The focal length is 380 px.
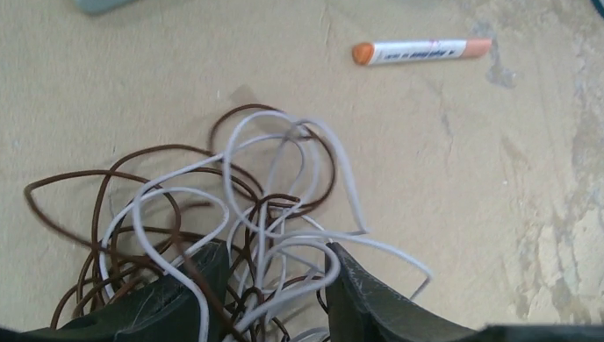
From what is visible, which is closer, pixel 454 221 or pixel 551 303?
pixel 454 221

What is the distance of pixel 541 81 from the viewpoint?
0.321m

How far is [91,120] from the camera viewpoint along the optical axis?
151 mm

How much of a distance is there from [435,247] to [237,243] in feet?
0.395

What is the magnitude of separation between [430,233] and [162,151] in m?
0.155

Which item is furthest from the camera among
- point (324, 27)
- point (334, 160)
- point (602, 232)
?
point (602, 232)

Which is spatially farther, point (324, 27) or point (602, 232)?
point (602, 232)

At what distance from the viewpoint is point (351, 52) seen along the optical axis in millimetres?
227

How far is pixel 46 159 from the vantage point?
0.140 metres

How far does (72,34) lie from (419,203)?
19.3 cm

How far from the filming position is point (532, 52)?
0.326 m

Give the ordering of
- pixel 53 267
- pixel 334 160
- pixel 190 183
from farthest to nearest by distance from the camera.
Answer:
pixel 334 160 > pixel 190 183 > pixel 53 267

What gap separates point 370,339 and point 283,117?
0.470 ft

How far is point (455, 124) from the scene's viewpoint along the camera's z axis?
0.838 feet

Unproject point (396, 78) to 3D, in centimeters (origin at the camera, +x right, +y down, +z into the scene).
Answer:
(5.9, -5.8, 23.9)

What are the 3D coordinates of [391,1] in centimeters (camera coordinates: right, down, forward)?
(6.0, -11.3, 25.6)

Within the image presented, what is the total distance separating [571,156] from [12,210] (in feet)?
1.231

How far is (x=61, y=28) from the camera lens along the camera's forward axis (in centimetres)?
15.4

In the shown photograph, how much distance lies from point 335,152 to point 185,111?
3.12 inches

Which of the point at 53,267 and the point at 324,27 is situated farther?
the point at 324,27

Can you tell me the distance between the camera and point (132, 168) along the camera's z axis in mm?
154

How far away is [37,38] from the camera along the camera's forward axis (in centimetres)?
14.9

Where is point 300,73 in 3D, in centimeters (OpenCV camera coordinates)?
(-0.1, -5.3, 20.6)
